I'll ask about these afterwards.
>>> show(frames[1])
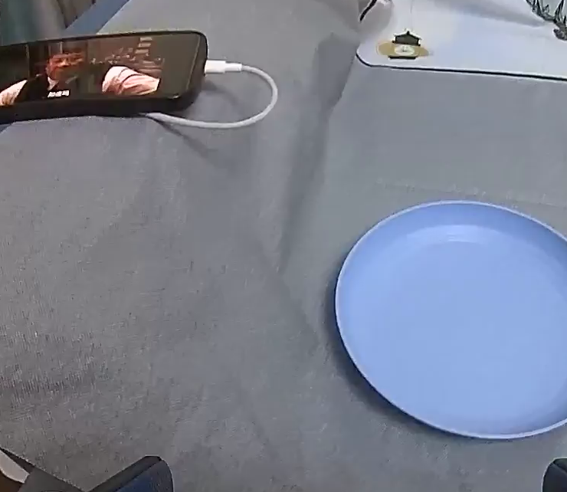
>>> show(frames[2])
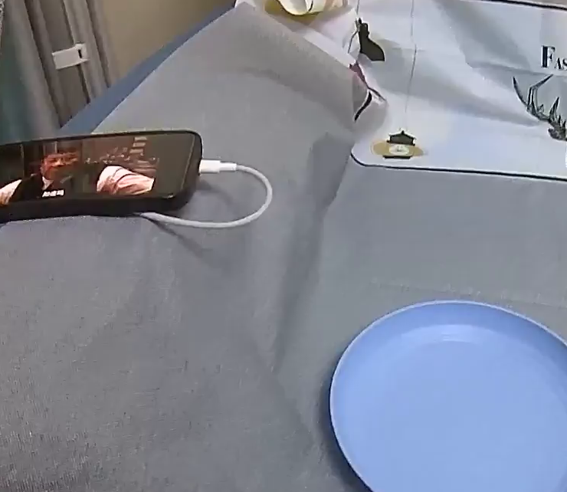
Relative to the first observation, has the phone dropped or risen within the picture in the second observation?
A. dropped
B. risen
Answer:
A
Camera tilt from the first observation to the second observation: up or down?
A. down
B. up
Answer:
B
